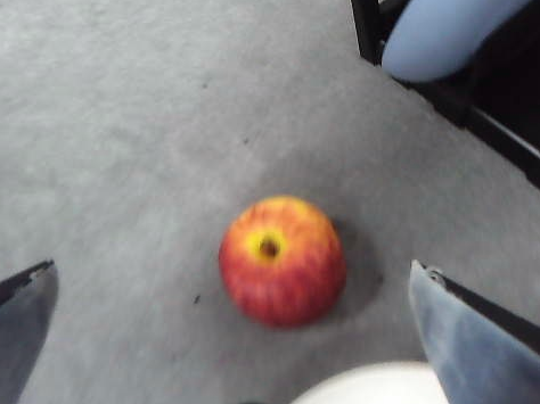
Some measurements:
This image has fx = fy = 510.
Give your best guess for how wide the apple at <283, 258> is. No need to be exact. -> Just about 7 centimeters.
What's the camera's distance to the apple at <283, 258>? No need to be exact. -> Close to 27 centimeters.
